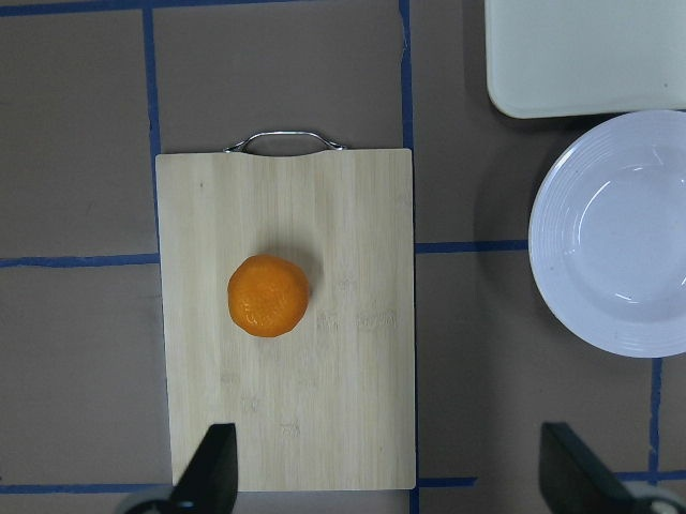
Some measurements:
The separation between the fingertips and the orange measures 0.263m.
